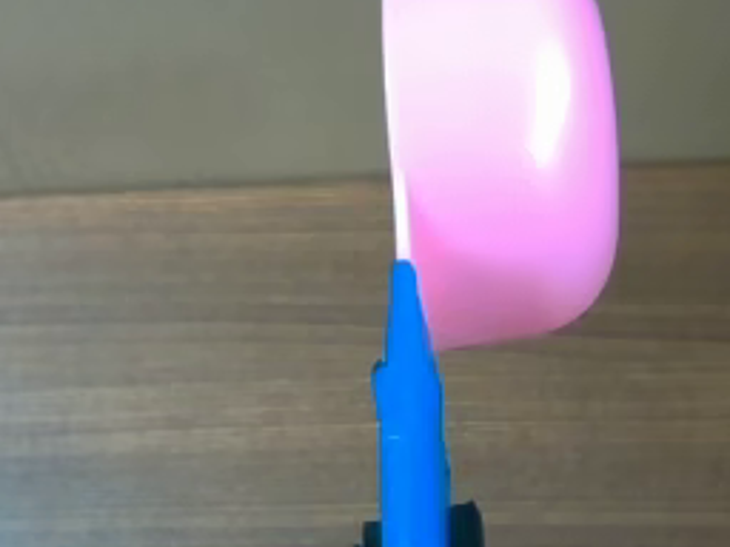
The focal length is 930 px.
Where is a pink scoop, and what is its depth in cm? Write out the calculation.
Location: (491, 27)
Edge pixels: (392, 141), (613, 124)
Size in pixels = √((613 − 392)² + (141 − 124)²) = 222 px
Real size ≈ 3.1 cm
Depth = focal length × real size ÷ size in pixels = 930 × 3.1 ÷ 222 = 13.0 cm
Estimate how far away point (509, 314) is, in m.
0.131
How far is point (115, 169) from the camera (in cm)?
56.7
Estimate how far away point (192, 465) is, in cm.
47.1
